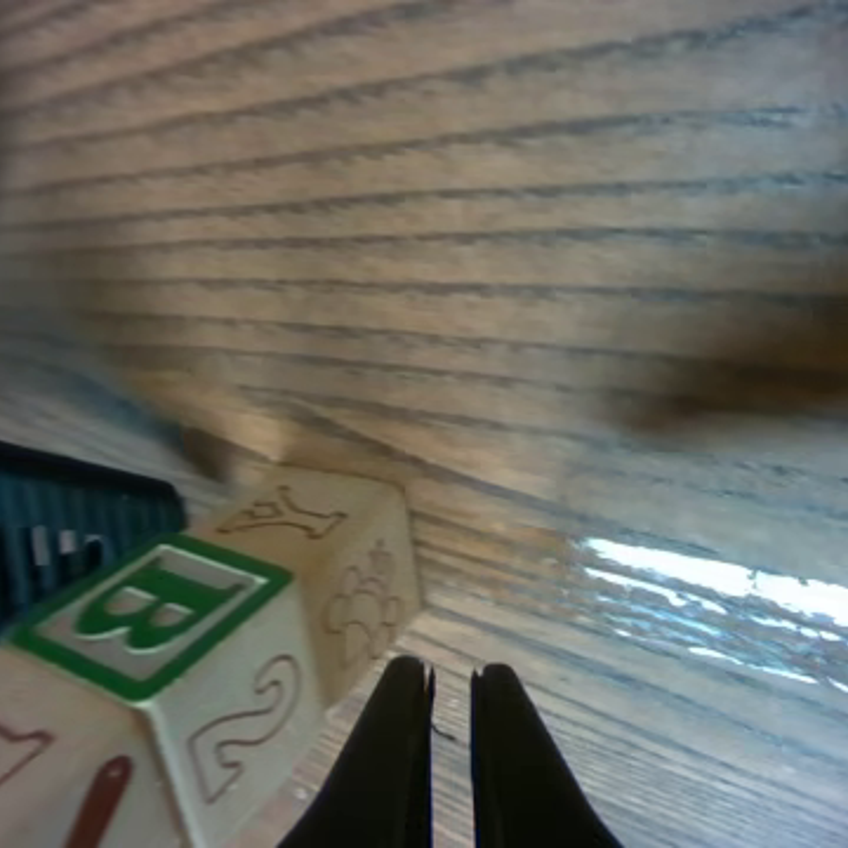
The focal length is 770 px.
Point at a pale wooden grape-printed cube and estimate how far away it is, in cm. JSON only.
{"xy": [180, 632], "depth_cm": 10.1}
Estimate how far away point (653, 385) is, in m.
0.107
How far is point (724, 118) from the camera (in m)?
0.089
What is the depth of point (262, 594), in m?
0.108
